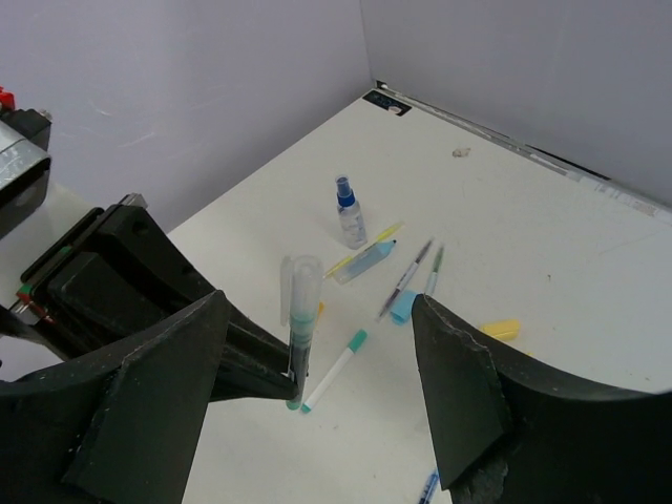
[request] What's the camera's distance to the blue-capped bottle located at (350,215) in cm?
[reply] 56 cm
[request] Of the two, pixel (524,177) and the blue block located at (402,307), which is closest to the camera?
[reply] The blue block located at (402,307)
[request] Who's closer to the camera, the teal-capped marker located at (336,370) or pixel (248,219)?
[reply] The teal-capped marker located at (336,370)
[request] i need the depth for pixel (234,174)
(in cm)
[reply] 80 cm
[request] distance camera the yellow block located at (502,329)
(in cm)
[reply] 49 cm
[request] the depth at pixel (441,373) in cm?
[reply] 11 cm
